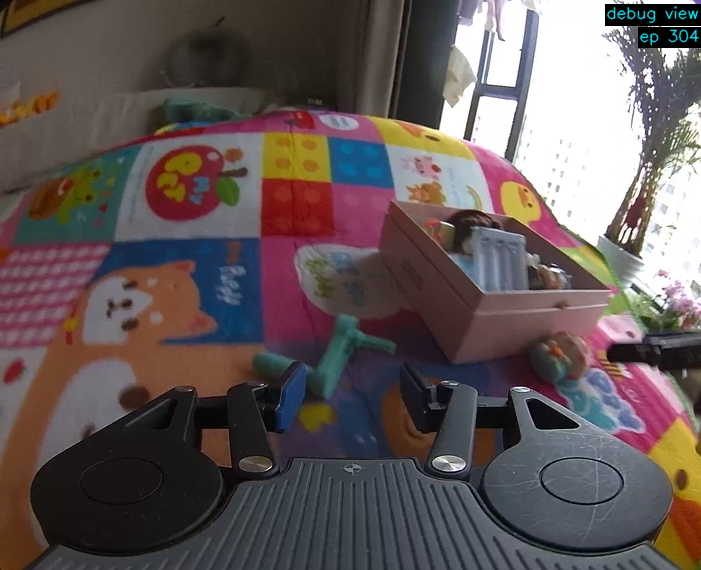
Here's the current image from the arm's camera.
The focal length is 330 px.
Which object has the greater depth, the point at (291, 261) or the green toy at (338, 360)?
I think the point at (291, 261).

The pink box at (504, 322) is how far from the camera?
Estimated at 0.240 meters.

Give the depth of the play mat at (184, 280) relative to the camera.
It's 0.293 meters away.

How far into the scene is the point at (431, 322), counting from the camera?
Looks like 0.281 meters.

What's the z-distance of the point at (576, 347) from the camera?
It's 0.234 meters away.

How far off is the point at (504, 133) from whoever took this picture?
I'd say 2.512 meters.

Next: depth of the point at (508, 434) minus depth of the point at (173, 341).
That's about -0.145 meters.

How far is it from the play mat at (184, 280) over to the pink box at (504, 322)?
My estimate is 0.292 meters.

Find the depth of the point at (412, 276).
Around 0.316 meters.

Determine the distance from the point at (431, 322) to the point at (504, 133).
About 2.974 meters, straight-line.

